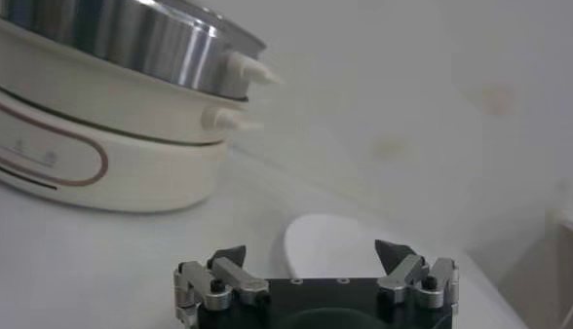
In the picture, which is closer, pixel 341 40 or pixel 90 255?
pixel 90 255

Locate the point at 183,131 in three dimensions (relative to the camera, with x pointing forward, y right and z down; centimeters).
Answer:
(33.9, -10.7, -3.4)

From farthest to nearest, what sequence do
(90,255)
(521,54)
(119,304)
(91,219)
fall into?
(521,54) > (91,219) > (90,255) > (119,304)

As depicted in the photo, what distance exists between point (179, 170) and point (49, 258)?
13.8cm

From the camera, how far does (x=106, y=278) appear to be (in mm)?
257

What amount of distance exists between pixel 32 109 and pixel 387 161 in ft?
1.977

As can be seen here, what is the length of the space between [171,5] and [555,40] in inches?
27.87

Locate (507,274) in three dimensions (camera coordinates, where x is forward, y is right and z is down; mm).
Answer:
(697, 501, 251)

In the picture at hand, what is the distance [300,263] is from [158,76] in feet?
0.761

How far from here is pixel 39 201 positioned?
12.51 inches

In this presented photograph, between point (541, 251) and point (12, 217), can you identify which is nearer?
point (12, 217)

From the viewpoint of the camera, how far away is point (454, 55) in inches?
25.12

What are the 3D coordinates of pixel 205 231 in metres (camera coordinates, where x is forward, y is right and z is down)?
(0.377, -0.095, 0.078)

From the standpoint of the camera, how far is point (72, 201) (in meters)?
0.312

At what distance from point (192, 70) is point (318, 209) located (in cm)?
35.2

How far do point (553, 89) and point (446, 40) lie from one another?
23.4cm

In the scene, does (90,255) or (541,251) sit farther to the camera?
(541,251)

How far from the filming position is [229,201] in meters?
0.476

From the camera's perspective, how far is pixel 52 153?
0.962 ft

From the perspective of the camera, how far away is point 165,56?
0.970 ft

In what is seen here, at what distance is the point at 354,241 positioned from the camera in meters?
0.477

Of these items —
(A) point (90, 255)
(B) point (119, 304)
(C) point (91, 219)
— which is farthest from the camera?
(C) point (91, 219)

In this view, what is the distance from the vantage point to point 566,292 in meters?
0.664
